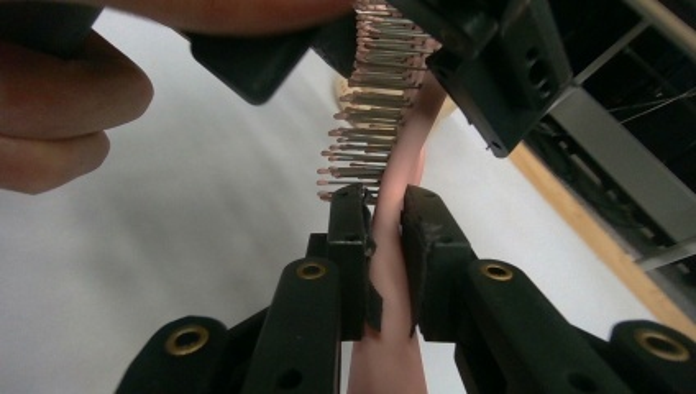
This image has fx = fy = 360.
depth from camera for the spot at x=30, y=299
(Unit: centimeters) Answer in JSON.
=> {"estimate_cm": 15.2}
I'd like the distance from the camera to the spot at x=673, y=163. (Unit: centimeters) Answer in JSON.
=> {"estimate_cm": 142.7}
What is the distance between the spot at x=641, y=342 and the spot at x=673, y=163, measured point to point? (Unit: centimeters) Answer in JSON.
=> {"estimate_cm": 187.9}
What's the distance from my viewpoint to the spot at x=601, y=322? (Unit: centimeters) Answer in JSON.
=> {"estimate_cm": 31.5}
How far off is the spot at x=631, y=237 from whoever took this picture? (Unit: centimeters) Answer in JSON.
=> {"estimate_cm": 174.0}
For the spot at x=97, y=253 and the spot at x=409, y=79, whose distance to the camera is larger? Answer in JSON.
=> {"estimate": "spot at x=97, y=253"}
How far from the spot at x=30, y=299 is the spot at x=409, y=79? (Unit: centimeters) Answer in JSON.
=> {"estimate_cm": 18.0}
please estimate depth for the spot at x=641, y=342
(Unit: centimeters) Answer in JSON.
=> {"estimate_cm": 5.2}
